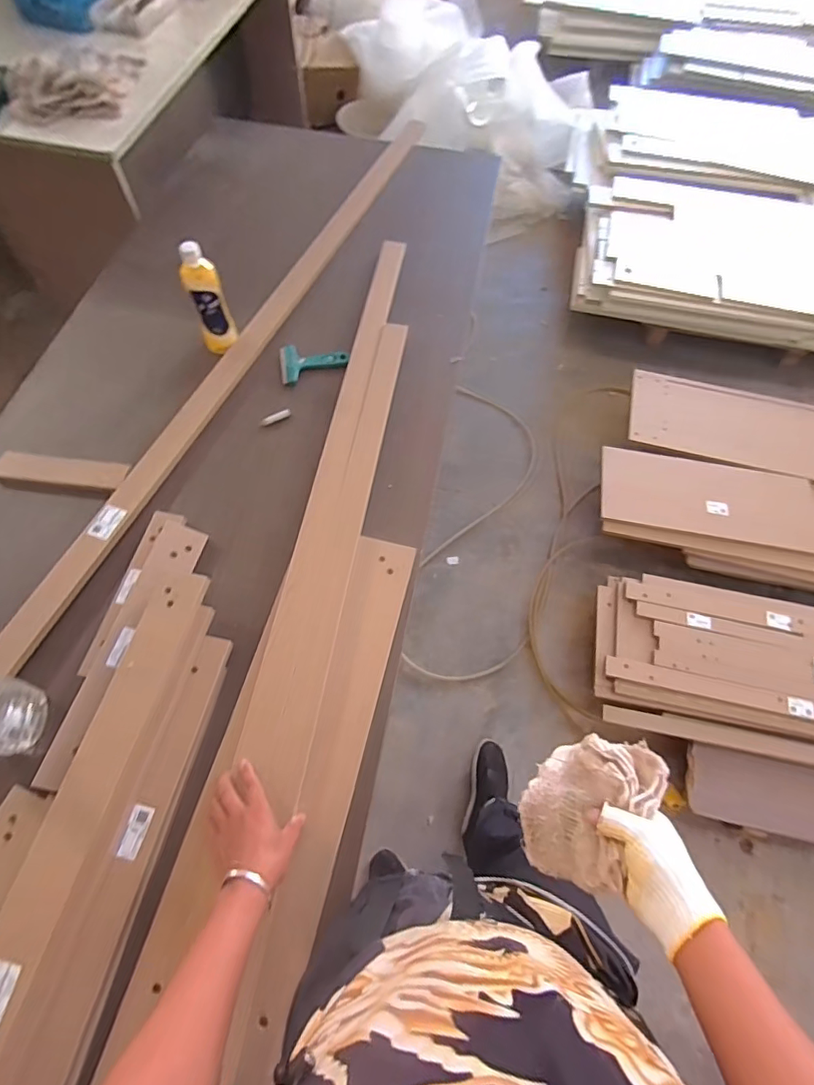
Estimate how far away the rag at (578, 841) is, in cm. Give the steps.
Edges: (645, 742), (578, 887)
Real size ≈ 17.7 cm
Size in the image = √((645 - 578)² + (887 - 742)²) = 160 px
Focal length ≈ 510 px
Distance = focal length · real size / size in the image = 510 · 17.7 / 160 = 56.4 cm
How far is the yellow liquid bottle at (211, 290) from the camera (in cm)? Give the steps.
Edges: (187, 241), (224, 353)
Real size ≈ 23.0 cm
Size in the image = √((224 - 187)² + (353 - 241)²) = 118 px
Distance = focal length · real size / size in the image = 510 · 23.0 / 118 = 99.4 cm
